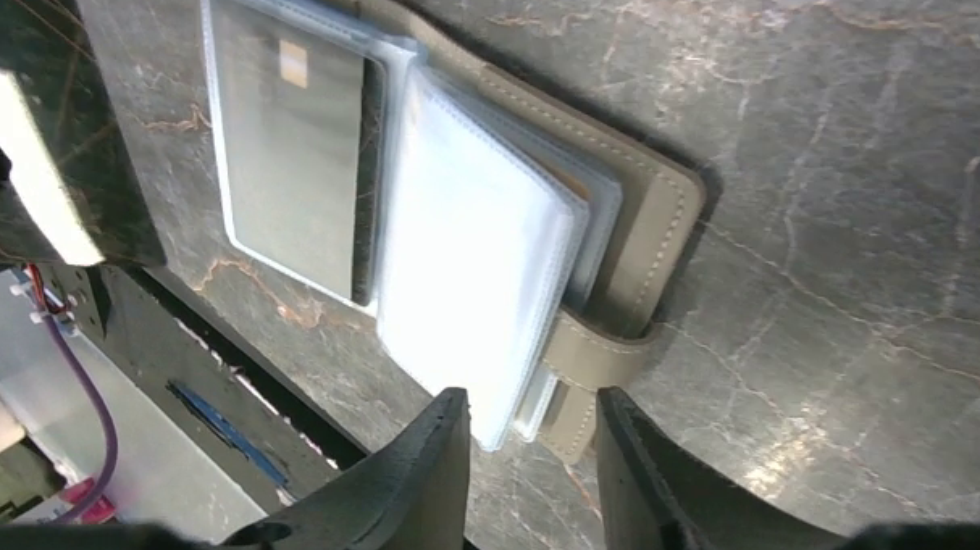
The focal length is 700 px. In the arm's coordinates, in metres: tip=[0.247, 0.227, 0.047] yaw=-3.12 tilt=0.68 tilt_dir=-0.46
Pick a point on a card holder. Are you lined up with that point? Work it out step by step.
Card holder: at (596, 354)
Where the gripper would land if it went straight down: (595, 344)
Offset right in the picture: about 0.001 m
Offset up in the picture: about -0.003 m
Picture right, in the arm's axes = (cos(yaw), sin(yaw)) = (cos(-3.12), sin(-3.12)) = (-1.000, -0.022)
Picture up, in the arm's axes = (-sin(yaw), cos(yaw)) = (0.022, -1.000)
Move = offset right * picture right + offset up * picture up = 0.001 * (-1.000, -0.022) + (-0.003) * (0.022, -1.000) = (-0.001, 0.003) m
New position = tip + move = (0.247, 0.227) + (-0.001, 0.003) = (0.246, 0.230) m
Length of the move = sqrt((-0.001)^2 + 0.003^2) = 0.003 m
Lined up (within 0.02 m)? 0.003 < 0.02, so yes
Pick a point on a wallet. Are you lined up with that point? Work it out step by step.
Wallet: at (601, 205)
Where the gripper would land if it went straight down: (595, 344)
Offset right in the picture: about -0.002 m
Offset up in the picture: about 0.033 m
Picture right, in the arm's axes = (cos(yaw), sin(yaw)) = (cos(-3.12), sin(-3.12)) = (-1.000, -0.022)
Picture up, in the arm's axes = (-sin(yaw), cos(yaw)) = (0.022, -1.000)
Move = offset right * picture right + offset up * picture up = -0.002 * (-1.000, -0.022) + 0.033 * (0.022, -1.000) = (0.003, -0.033) m
New position = tip + move = (0.247, 0.227) + (0.003, -0.033) = (0.250, 0.194) m
Length of the move = sqrt(0.003^2 + (-0.033)^2) = 0.033 m
Lined up (within 0.02 m)? 0.033 >= 0.02, so no
